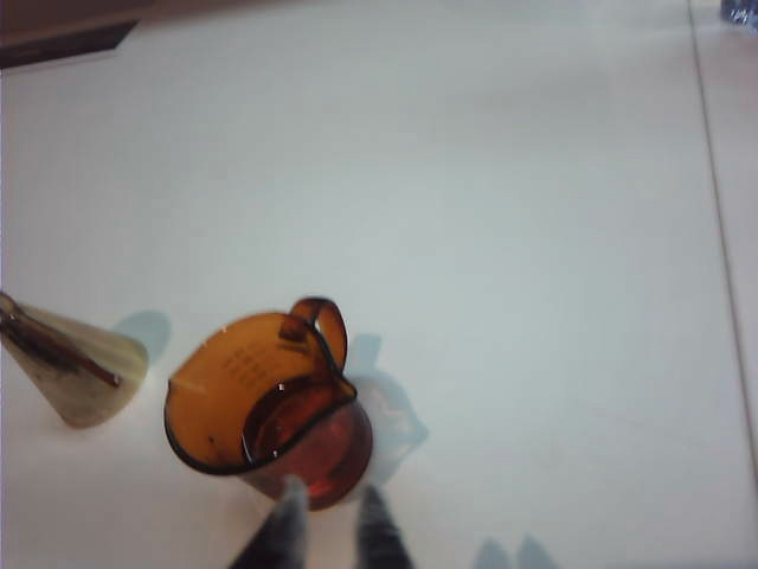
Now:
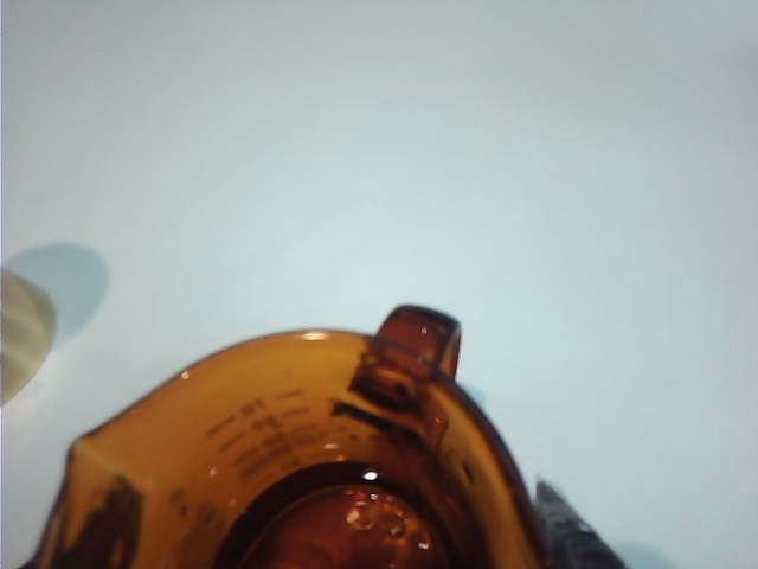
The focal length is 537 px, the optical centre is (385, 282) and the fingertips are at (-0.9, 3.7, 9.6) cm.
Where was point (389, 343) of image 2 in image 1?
[292, 314]
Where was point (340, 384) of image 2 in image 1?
[275, 335]
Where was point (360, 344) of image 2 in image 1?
[281, 315]
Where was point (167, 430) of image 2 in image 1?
[206, 366]
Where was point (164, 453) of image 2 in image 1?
[207, 376]
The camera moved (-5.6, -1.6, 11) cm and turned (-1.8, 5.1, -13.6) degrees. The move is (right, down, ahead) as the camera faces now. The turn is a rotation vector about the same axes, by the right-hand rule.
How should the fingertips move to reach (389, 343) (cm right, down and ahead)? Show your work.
Same point in image 1: (292, 314)
Lens distortion: small
Corrected for the turn = (292, 314) rotated by (1.8, -5.1, 13.6) degrees = (239, 269)
Disparity in x = 239 − 389 = -150 px
Pixels from centre = 239 − 385 = -146 px
Depth = (focal length × move right − pixels from centre × move ahead) / disparity = (537 × (-5.6) − (-146) × 11) / (-150) = (-3007.2 − (-1606)) / (-150) = -1401.2 / (-150) = 9.3 cm
Right of the camera = (x − centre x) × depth / focal length = (389 − 385) × 9.3 / 537 = 0.1 cm
Down from the camera = (y − centre y) × depth / focal length = (343 − 282) × 9.3 / 537 = 1.1 cm
Offset = (right, down, depth) − fingertips = (0.1, 1.1, 9.3) − (-0.9, 3.7, 9.6) = (1.0, -2.6, -0.3) cm
Is that point where the fingertips would close? no
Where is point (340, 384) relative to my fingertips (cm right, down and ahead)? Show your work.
Same point in image 1: (275, 335)
Lens distortion: small
Corrected for the turn = (275, 335) rotated by (1.8, -5.1, 13.6) degrees = (217, 286)
Disparity in x = 217 − 340 = -123 px
Pixels from centre = 217 − 385 = -168 px
Depth = (focal length × move right − pixels from centre × move ahead) / disparity = (537 × (-5.6) − (-168) × 11) / (-123) = (-3007.2 − (-1848)) / (-123) = -1159.2 / (-123) = 9.4 cm
Right of the camera = (x − centre x) × depth / focal length = (340 − 385) × 9.4 / 537 = -0.8 cm
Down from the camera = (y − centre y) × depth / focal length = (384 − 282) × 9.4 / 537 = 1.8 cm
Offset = (right, down, depth) − fingertips = (-0.8, 1.8, 9.4) − (-0.9, 3.7, 9.6) = (0.1, -1.9, -0.2) cm
Is that point where the fingertips would close? maybe
